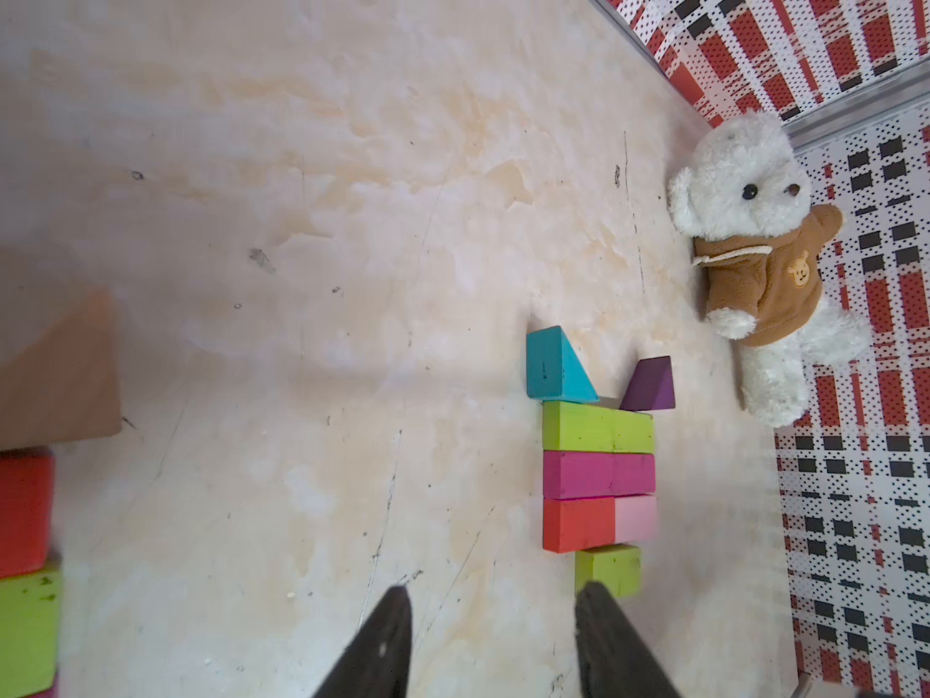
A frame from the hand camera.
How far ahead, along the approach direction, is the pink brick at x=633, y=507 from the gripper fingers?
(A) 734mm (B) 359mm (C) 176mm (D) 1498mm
C
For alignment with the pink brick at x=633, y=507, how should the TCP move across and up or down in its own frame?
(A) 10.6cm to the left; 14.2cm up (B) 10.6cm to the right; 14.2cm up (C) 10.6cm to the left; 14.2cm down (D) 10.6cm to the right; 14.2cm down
D
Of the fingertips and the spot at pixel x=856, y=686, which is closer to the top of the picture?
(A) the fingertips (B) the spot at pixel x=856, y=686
A
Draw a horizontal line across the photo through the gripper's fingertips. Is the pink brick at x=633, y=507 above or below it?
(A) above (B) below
A
